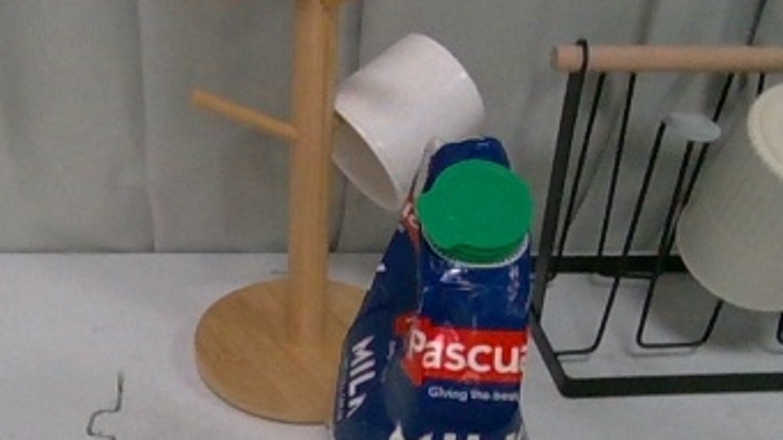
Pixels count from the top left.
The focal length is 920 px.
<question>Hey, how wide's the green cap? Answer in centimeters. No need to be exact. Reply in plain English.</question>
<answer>That'd be about 3 cm.</answer>
